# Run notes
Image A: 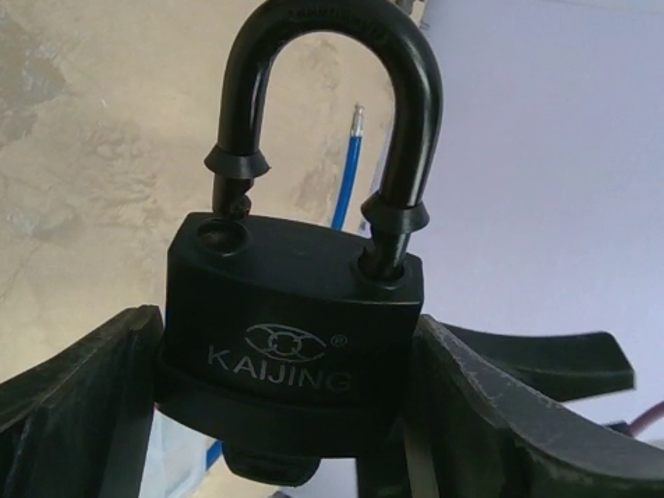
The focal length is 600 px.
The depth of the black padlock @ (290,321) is 11.6 cm.
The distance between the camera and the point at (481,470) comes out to 7.6 cm.
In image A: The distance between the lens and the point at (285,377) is 12.1 cm.
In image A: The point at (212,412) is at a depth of 12.3 cm.
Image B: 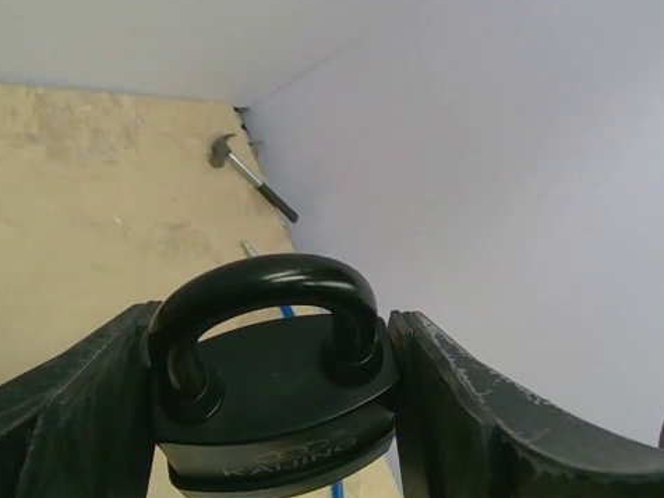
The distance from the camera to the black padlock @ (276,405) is 11.4 cm.
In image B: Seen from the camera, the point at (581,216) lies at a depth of 72.3 cm.
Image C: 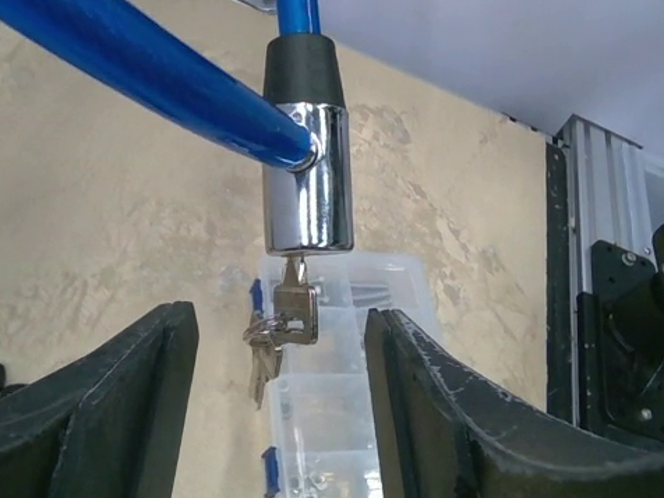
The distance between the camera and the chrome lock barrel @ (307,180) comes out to 15.3 cm.
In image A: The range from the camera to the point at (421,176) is 11.0 cm.
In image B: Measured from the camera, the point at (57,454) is 7.8 cm away.
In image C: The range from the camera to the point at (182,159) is 52.2 cm.
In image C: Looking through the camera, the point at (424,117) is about 66.7 cm away.
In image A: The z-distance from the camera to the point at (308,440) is 12.5 cm.
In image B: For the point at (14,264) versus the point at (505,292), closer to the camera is the point at (14,264).
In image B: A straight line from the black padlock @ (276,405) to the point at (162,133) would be 62.0 cm long.
